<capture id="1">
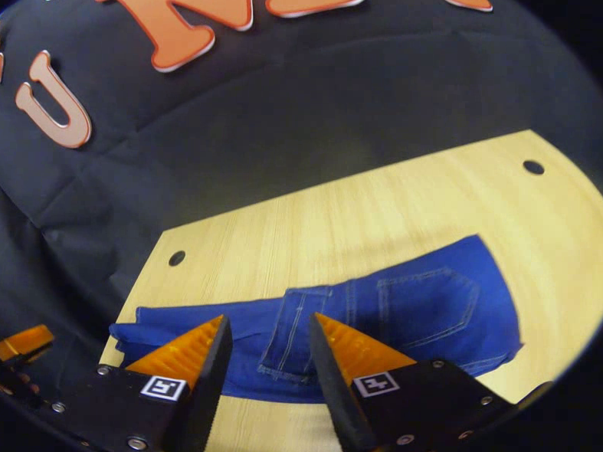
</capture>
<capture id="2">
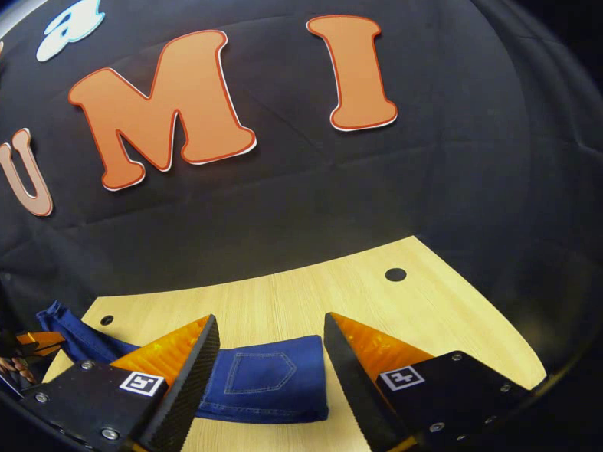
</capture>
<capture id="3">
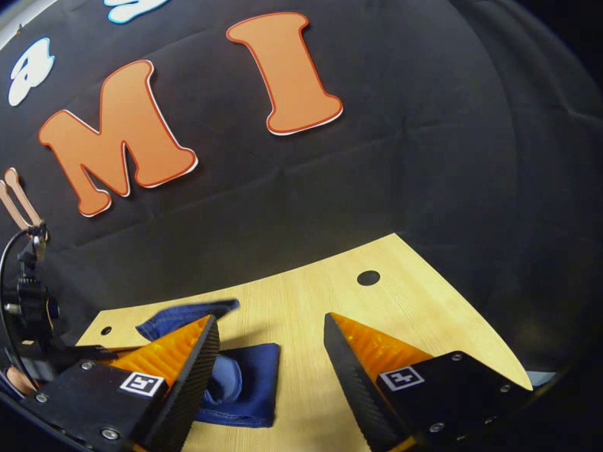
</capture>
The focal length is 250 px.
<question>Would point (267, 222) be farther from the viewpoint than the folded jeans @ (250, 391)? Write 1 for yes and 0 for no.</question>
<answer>1</answer>
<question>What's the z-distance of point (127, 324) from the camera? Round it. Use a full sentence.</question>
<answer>Point (127, 324) appears at a camera distance of 59 centimeters.</answer>
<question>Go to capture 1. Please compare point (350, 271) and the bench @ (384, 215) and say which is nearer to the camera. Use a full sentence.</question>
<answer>For point (350, 271) versus the bench @ (384, 215), closer to the camera is point (350, 271).</answer>
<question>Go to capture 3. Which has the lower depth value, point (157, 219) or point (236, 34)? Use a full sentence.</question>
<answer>Out of point (157, 219) and point (236, 34), closest to the camera is point (236, 34).</answer>
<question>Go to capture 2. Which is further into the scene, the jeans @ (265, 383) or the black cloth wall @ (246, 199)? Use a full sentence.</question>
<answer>Depth comparison of the jeans @ (265, 383) and the black cloth wall @ (246, 199): the farther is the black cloth wall.</answer>
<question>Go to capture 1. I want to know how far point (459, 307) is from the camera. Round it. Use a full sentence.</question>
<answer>From where the picture was taken, point (459, 307) is about 24 centimeters away.</answer>
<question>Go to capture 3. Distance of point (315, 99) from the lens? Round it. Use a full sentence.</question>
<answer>By my estimate, point (315, 99) is 43 centimeters from the camera.</answer>
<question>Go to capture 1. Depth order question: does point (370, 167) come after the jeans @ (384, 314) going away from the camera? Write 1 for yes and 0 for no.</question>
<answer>1</answer>
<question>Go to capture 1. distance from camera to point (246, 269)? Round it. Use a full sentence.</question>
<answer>The distance between the lens and point (246, 269) is 45 centimeters.</answer>
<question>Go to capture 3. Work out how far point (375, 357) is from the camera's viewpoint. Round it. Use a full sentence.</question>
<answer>Point (375, 357) sits 10 centimeters from the camera.</answer>
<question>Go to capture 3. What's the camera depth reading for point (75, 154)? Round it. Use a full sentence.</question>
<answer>Along the camera's viewing axis, point (75, 154) is 37 centimeters out.</answer>
